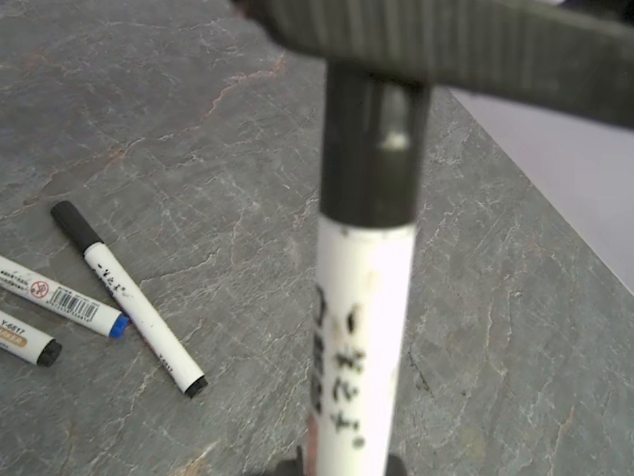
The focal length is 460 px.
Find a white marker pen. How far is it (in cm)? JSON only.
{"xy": [172, 356], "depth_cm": 25.9}
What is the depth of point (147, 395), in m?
0.254
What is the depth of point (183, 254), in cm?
31.1
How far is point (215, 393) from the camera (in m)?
0.271
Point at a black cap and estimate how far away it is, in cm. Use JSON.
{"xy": [72, 223], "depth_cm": 27.7}
